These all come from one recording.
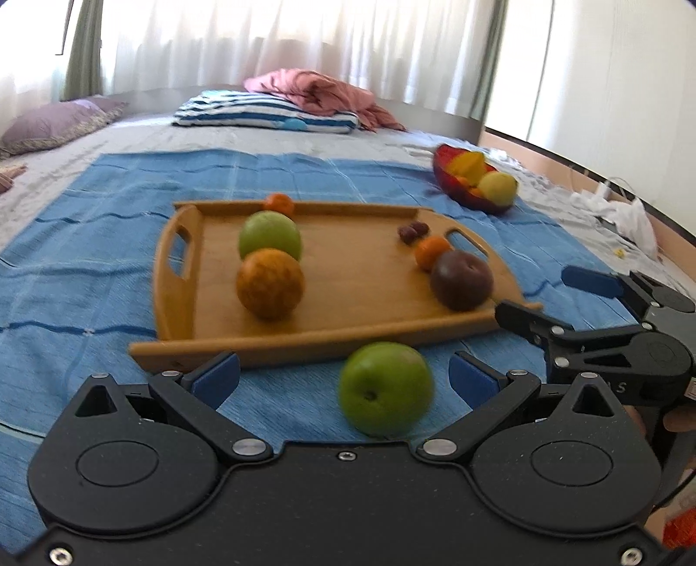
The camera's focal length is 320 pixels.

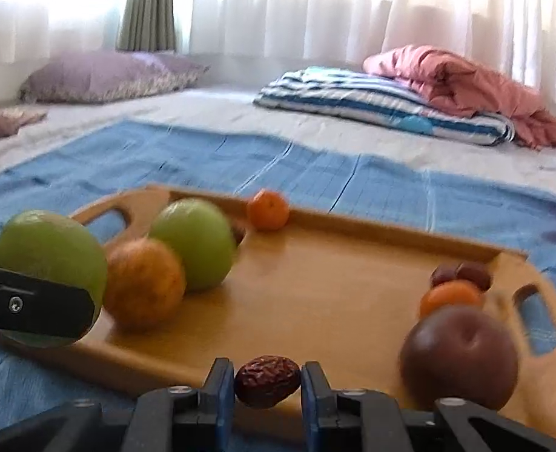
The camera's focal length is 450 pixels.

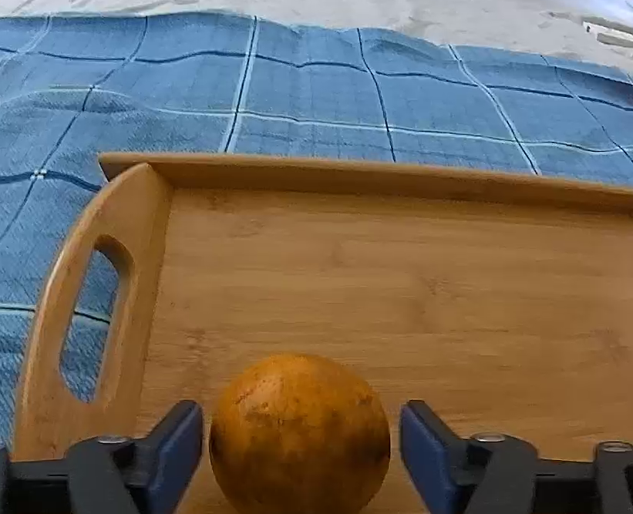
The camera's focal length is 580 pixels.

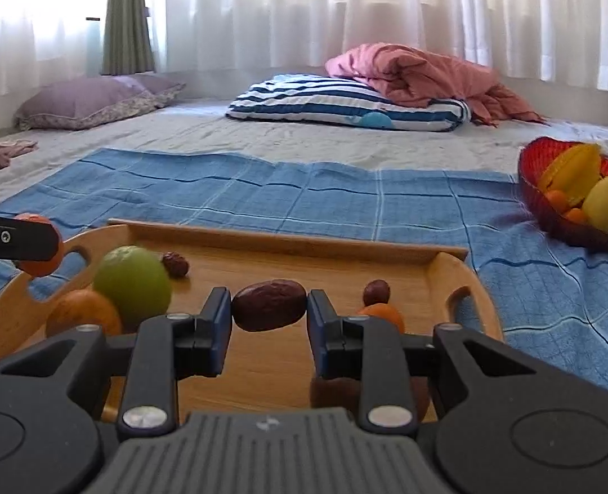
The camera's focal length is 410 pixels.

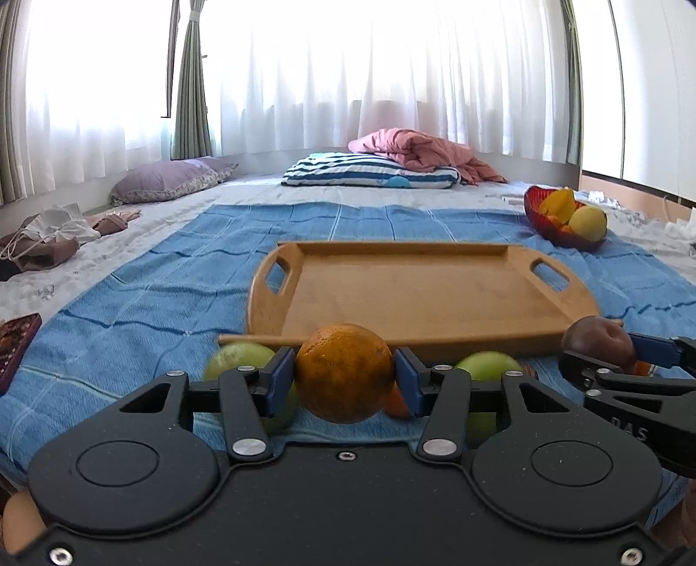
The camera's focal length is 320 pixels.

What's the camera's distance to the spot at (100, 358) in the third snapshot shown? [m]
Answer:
The spot at (100, 358) in the third snapshot shown sits 0.213m from the camera.
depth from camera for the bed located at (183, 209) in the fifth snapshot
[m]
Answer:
The range from the camera to the bed located at (183, 209) in the fifth snapshot is 0.847m.
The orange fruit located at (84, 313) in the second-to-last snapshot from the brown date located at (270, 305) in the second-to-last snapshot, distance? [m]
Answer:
Measured in 3D, the distance from the orange fruit located at (84, 313) in the second-to-last snapshot to the brown date located at (270, 305) in the second-to-last snapshot is 0.153m.
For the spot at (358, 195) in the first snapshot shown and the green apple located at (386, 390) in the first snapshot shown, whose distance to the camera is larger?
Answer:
Checking the spot at (358, 195) in the first snapshot shown against the green apple located at (386, 390) in the first snapshot shown, the farther from the camera turns out to be the spot at (358, 195) in the first snapshot shown.
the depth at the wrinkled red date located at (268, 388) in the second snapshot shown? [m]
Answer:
The distance from the camera to the wrinkled red date located at (268, 388) in the second snapshot shown is 0.134m.
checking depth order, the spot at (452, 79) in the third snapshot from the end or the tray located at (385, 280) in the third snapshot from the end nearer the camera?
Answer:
Comparing how far the spot at (452, 79) in the third snapshot from the end and the tray located at (385, 280) in the third snapshot from the end are from the camera, the nearer is the tray located at (385, 280) in the third snapshot from the end.
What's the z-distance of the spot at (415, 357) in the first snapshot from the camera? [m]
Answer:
The depth of the spot at (415, 357) in the first snapshot is 0.171m.
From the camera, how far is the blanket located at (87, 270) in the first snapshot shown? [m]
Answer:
Seen from the camera, the blanket located at (87, 270) in the first snapshot shown lies at a depth of 0.253m.
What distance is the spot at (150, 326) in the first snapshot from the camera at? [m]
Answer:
Along the camera's viewing axis, the spot at (150, 326) in the first snapshot is 0.219m out.
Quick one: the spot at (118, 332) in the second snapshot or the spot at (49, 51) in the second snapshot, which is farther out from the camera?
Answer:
From the camera's viewpoint, the farther of the spot at (49, 51) in the second snapshot and the spot at (118, 332) in the second snapshot is the spot at (49, 51) in the second snapshot.
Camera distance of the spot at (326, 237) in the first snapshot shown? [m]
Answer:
The spot at (326, 237) in the first snapshot shown lies at roughly 0.384m from the camera.
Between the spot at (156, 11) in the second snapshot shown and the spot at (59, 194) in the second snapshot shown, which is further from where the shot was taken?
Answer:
Of the pair the spot at (59, 194) in the second snapshot shown and the spot at (156, 11) in the second snapshot shown, the one farther out is the spot at (156, 11) in the second snapshot shown.
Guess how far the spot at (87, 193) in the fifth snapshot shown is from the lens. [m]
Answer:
Measured from the camera, the spot at (87, 193) in the fifth snapshot shown is 0.959m away.
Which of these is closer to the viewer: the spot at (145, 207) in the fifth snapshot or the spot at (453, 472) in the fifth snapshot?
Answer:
Between the spot at (145, 207) in the fifth snapshot and the spot at (453, 472) in the fifth snapshot, the one more in the foreground is the spot at (453, 472) in the fifth snapshot.
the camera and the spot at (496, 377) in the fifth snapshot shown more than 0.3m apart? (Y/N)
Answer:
N
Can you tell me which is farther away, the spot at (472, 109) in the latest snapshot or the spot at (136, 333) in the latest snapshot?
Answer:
Seen from the camera, of the spot at (472, 109) in the latest snapshot and the spot at (136, 333) in the latest snapshot the further one is the spot at (472, 109) in the latest snapshot.
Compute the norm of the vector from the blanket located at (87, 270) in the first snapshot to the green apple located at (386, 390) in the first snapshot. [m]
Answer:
A string stretched from the blanket located at (87, 270) in the first snapshot to the green apple located at (386, 390) in the first snapshot would measure 0.306m.
